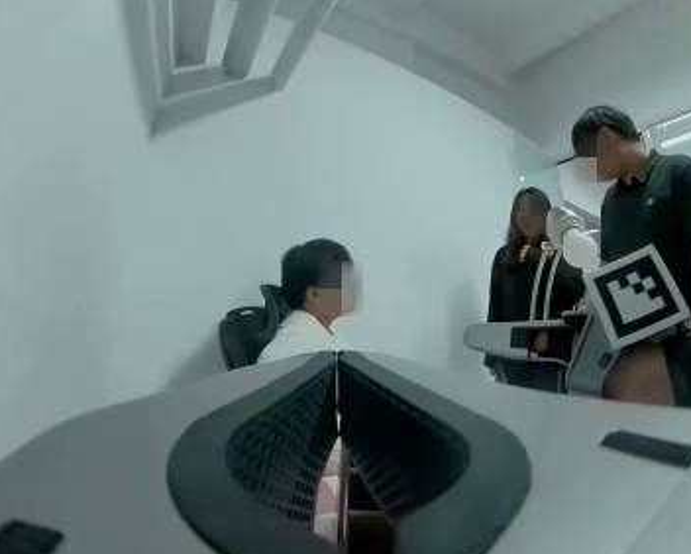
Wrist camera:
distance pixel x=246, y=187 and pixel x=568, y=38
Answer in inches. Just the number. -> 137.9
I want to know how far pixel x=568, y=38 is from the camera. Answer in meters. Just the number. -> 2.002
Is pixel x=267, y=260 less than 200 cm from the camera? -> yes
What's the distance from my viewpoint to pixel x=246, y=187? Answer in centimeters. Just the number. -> 116.7
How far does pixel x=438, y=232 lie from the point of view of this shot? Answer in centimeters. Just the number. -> 169.4
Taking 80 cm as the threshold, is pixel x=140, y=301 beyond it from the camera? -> yes
